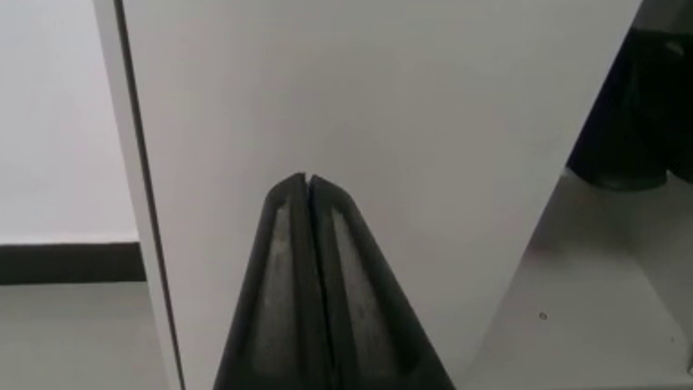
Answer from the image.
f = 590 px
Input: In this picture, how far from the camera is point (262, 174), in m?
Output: 0.358 m.
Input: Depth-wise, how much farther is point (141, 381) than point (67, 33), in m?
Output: 0.140 m.
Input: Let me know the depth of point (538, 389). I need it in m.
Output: 0.622 m.
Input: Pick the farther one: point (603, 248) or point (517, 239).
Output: Point (603, 248).
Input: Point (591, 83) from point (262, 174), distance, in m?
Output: 0.194 m.
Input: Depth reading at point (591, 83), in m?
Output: 0.359 m.
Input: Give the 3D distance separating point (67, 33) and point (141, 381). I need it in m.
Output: 0.433 m.
